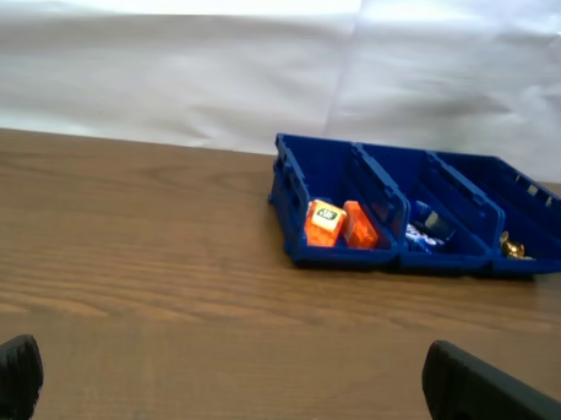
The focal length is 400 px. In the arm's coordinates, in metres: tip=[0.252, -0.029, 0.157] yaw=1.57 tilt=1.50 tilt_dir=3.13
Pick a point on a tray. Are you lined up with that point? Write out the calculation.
Tray: pixel (332, 151)
Spot straight below the gripper: below the picture
Gap right in the picture ≈ 0.121 m
Gap up in the picture ≈ 0.399 m
Picture right, in the arm's axes = (cos(yaw), sin(yaw)) = (cos(1.57), sin(1.57)) = (0.001, 1.000)
Picture up, in the arm's axes = (-sin(yaw), cos(yaw)) = (-1.000, 0.001)
Move = gap right × picture right + gap up × picture up = 0.121 × (0.001, 1.000) + 0.399 × (-1.000, 0.001) = (-0.399, 0.121) m
New position = tip + move = (0.252, -0.029) + (-0.399, 0.121) = (-0.147, 0.092) m
Length of the move = √((-0.399)² + 0.121²) = 0.417 m
Lined up (within 0.02 m)? 0.417 ≥ 0.02, so no
